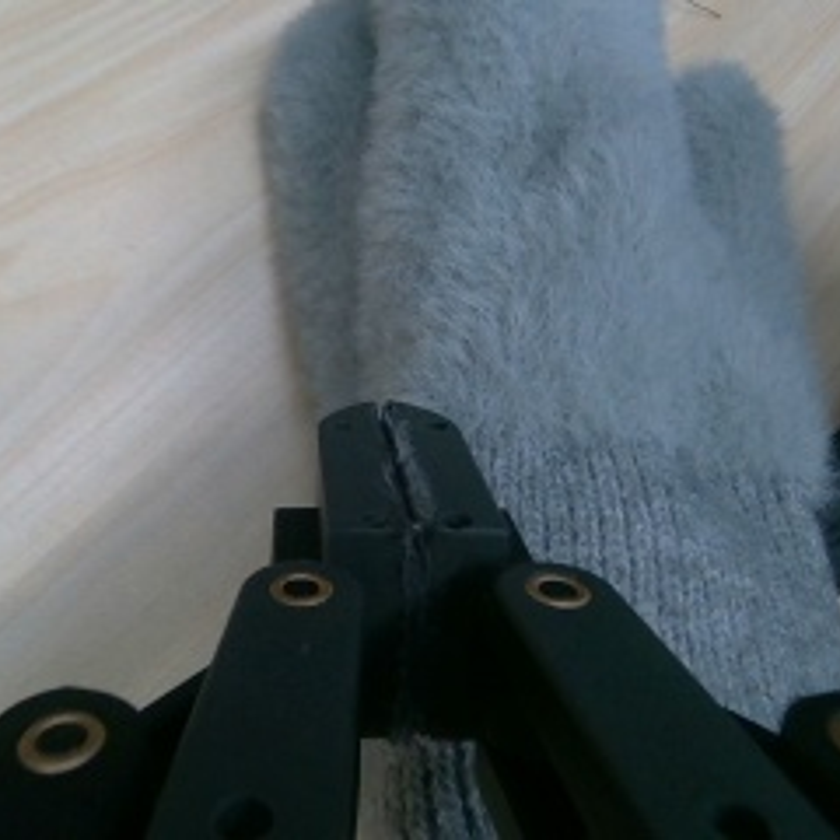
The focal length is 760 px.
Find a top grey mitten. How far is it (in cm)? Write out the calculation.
Location: (540, 257)
Edge pixels: (320, 398), (804, 321)
Apparent size = √((804 − 320)² + (398 − 321)²) = 490 px
True size ≈ 10.9 cm
Depth = focal length × true size ÷ apparent size = 760 × 10.9 ÷ 490 = 16.9 cm
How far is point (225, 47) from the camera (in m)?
0.227
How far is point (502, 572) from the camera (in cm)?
7.6
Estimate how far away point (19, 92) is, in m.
0.205
